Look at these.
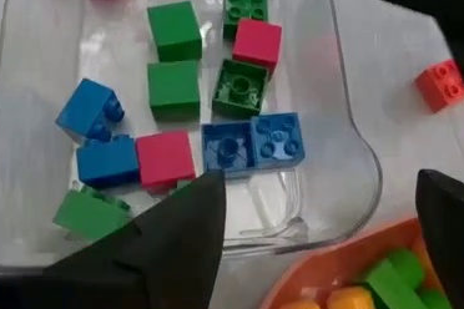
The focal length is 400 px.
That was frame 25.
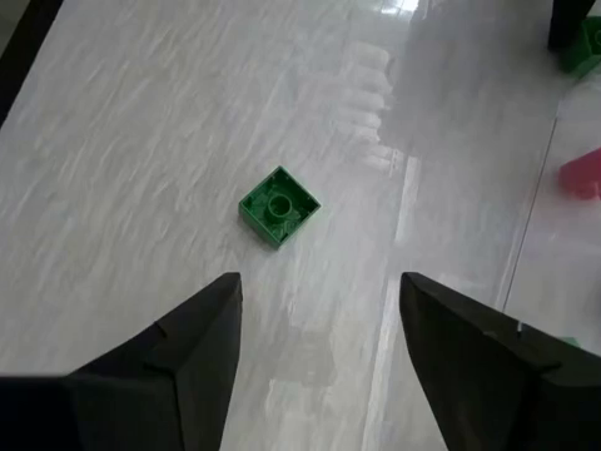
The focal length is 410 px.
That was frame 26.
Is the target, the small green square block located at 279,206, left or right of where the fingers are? Left
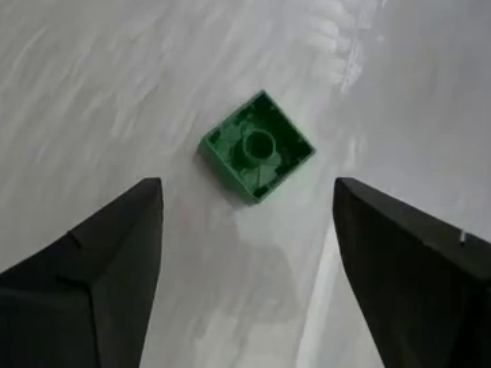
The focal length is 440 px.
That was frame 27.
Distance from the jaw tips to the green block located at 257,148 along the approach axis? 6.4 cm
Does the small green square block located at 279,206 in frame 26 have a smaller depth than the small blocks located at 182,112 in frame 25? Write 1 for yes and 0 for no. 1
